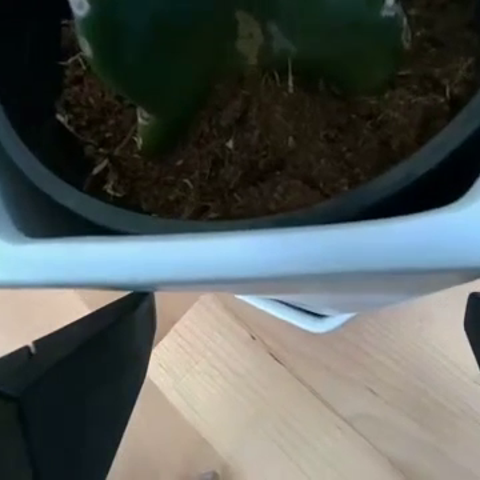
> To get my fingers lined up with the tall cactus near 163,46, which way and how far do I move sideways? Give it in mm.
29 millimetres to the left.
